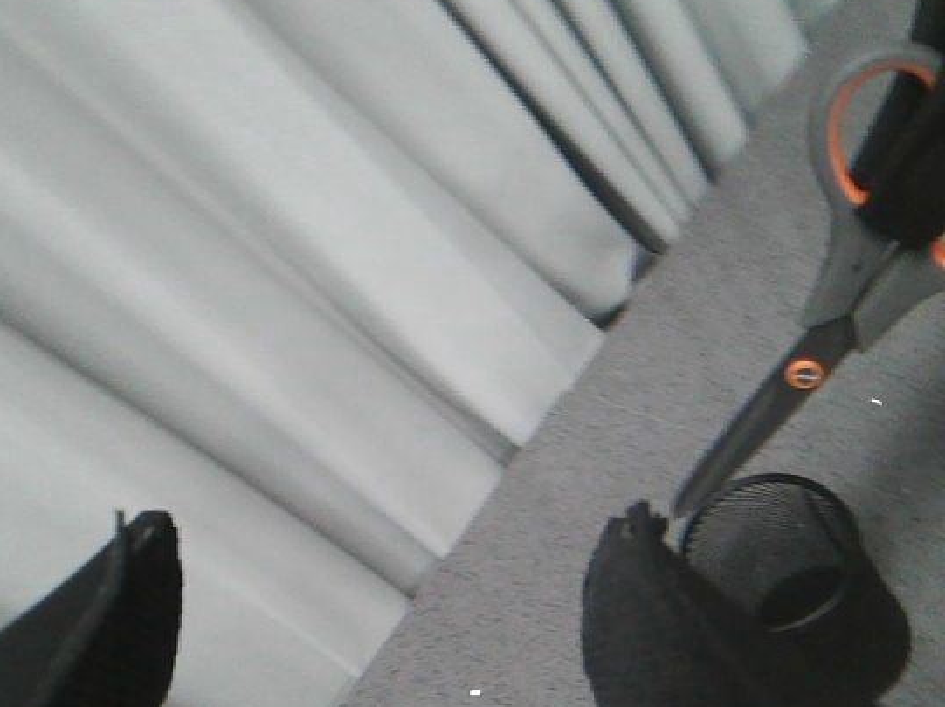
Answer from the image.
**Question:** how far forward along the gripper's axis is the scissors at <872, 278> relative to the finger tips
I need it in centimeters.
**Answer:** 16.8

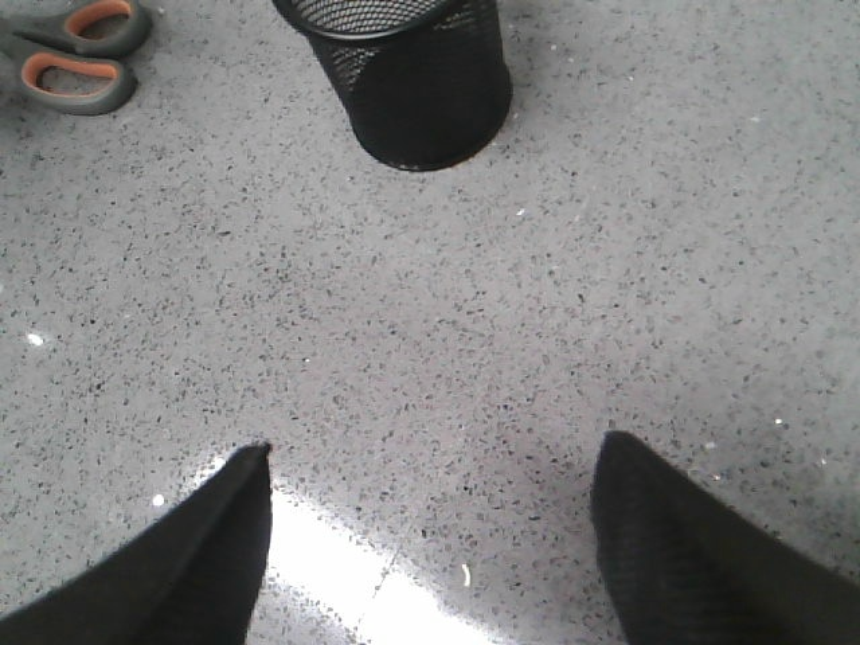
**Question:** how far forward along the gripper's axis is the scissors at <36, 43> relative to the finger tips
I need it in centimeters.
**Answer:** 32.3

